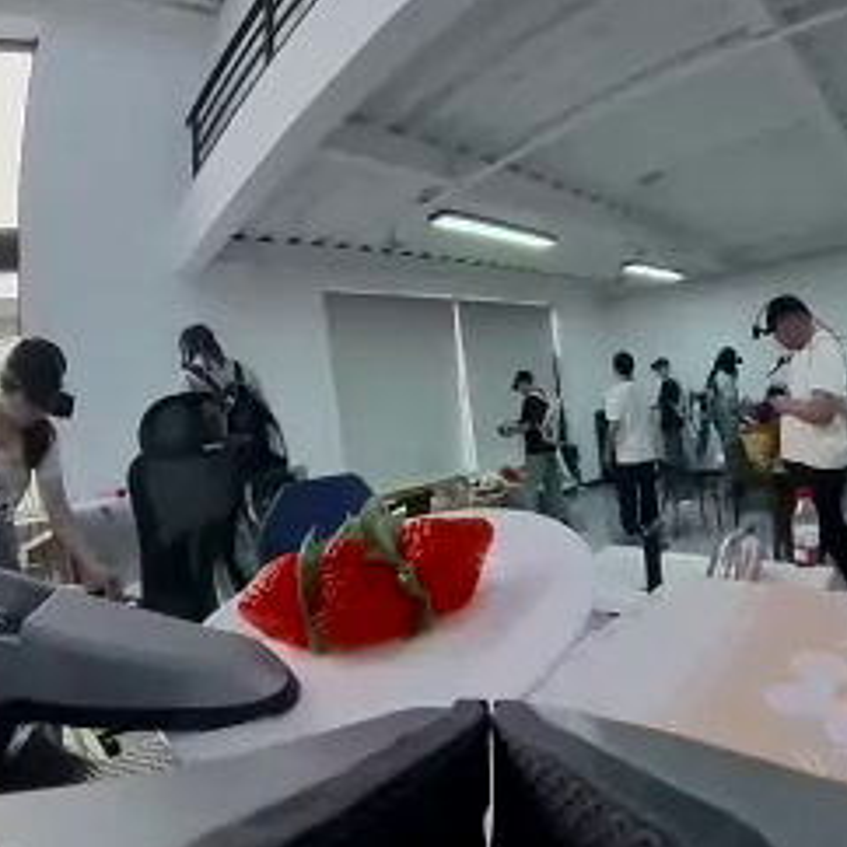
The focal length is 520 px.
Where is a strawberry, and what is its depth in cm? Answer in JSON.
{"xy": [446, 551], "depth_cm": 18.4}
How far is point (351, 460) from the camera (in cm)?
462.9
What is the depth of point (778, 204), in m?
4.111
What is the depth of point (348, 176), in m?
3.174
